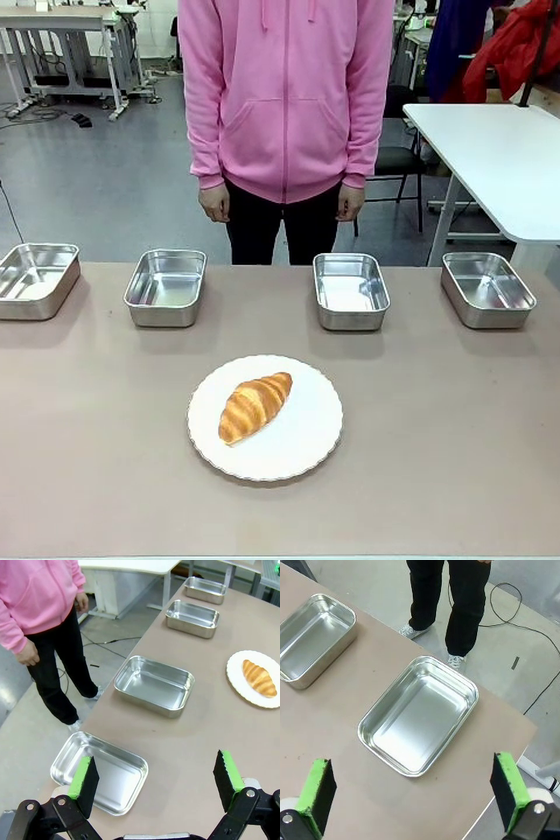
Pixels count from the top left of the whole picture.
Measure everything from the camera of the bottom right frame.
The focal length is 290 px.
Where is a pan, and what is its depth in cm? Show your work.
Pixel: (417, 713)
Endpoints: (386, 689), (451, 740)
Size in pixels = √((451 - 386)² + (740 - 689)²) = 83 px
Actual size ≈ 13.0 cm
Depth = focal length × actual size / size in pixels = 290 × 13.0 / 83 = 45.4 cm
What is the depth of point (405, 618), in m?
1.723
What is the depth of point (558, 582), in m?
1.797
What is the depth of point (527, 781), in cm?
124.3
